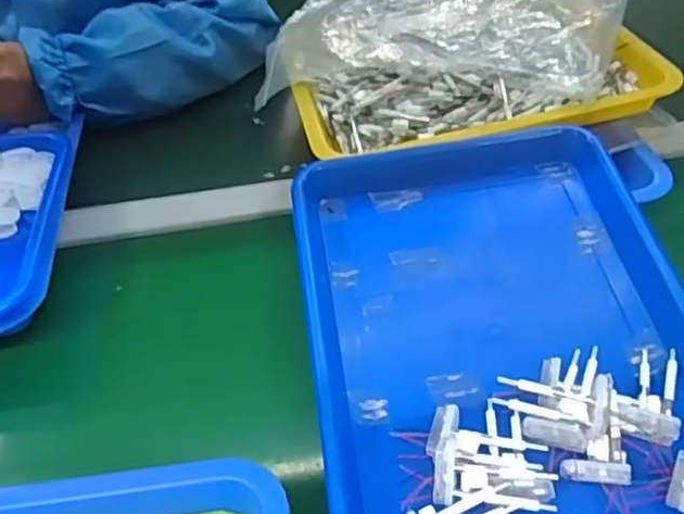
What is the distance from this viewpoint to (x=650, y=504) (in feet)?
1.213

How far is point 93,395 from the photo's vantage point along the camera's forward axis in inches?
22.42

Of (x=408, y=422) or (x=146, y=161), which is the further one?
(x=146, y=161)

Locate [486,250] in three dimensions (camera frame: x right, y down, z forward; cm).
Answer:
(11.0, -0.5, 50.7)

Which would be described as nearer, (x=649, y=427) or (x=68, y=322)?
(x=649, y=427)

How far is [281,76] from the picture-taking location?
0.658m

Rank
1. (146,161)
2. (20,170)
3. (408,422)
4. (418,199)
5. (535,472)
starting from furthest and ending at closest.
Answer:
(146,161) → (20,170) → (418,199) → (408,422) → (535,472)

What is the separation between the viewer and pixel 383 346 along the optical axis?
461 mm

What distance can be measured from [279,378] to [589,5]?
453 mm

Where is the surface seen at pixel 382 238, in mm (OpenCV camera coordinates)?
(32, -14, 519)

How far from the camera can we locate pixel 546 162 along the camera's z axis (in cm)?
54.8

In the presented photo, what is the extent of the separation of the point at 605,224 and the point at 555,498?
0.727 feet

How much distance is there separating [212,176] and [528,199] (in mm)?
344

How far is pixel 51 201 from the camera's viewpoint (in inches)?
22.11

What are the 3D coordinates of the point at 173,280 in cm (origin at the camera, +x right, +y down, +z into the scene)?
(-14.3, 2.0, 57.3)

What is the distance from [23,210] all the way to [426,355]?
0.368 meters

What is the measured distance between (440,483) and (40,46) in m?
0.561

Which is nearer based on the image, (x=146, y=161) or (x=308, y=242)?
(x=308, y=242)

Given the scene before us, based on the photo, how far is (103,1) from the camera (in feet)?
2.541

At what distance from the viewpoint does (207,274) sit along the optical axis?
22.45 inches

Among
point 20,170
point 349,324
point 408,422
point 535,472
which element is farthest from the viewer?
point 20,170

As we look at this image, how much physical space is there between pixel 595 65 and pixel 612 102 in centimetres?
3.9

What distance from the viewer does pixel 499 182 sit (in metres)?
0.552
